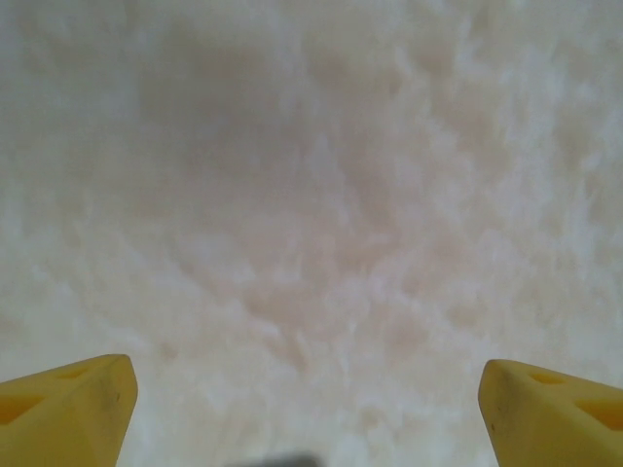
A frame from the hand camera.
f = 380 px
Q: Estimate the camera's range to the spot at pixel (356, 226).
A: Approx. 23.4 cm.
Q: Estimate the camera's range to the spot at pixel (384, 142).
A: Approx. 24.6 cm.
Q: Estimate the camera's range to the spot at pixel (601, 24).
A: Approx. 31.8 cm.
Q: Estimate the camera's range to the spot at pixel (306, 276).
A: Approx. 22.1 cm.
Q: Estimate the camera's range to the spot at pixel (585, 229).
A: Approx. 28.9 cm.
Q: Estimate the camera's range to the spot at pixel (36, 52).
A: Approx. 19.3 cm.
